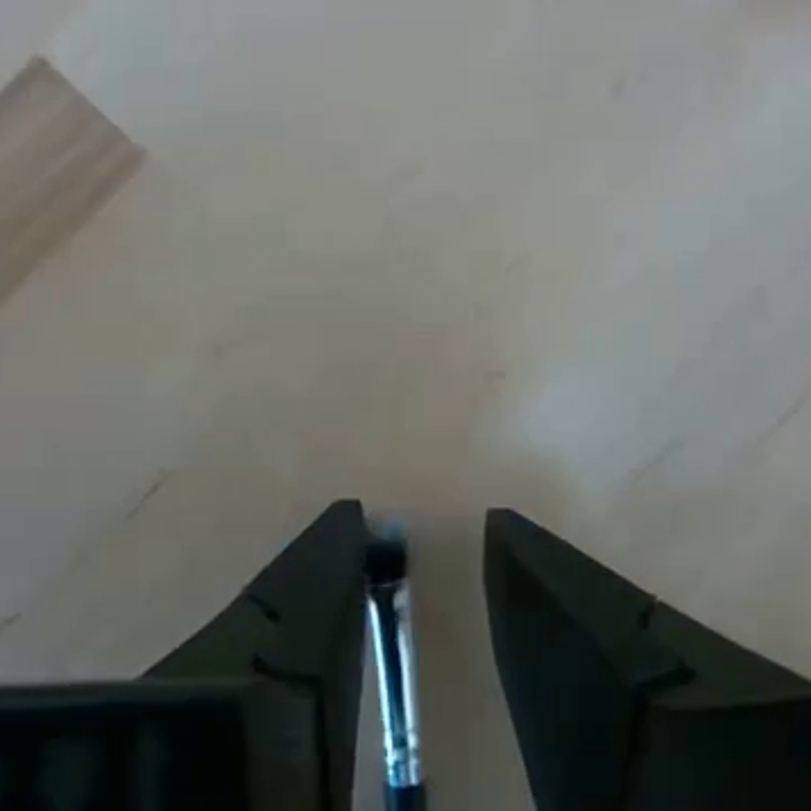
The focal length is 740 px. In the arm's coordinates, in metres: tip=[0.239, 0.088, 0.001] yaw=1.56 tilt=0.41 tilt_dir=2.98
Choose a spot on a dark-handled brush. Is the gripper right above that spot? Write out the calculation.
Dark-handled brush: at (388, 587)
Going straight down, the gripper lands at: (429, 533)
Error right in the image ≈ -0.007 m
Error up in the image ≈ -0.008 m
Image right, in the arm's axes = (cos(yaw), sin(yaw)) = (cos(1.56), sin(1.56)) = (0.011, 1.000)
Image up, in the arm's axes = (-sin(yaw), cos(yaw)) = (-1.000, 0.011)
Move = error right × image right + error up × image up = -0.007 × (0.011, 1.000) + (-0.008) × (-1.000, 0.011) = (0.008, -0.007) m
Goal = tip + move = (0.239, 0.088) + (0.008, -0.007) = (0.247, 0.081) m
Distance to move = √(0.008² + (-0.007)²) = 0.011 m
Lined up (within 0.02 m)? 0.011 < 0.02, so yes
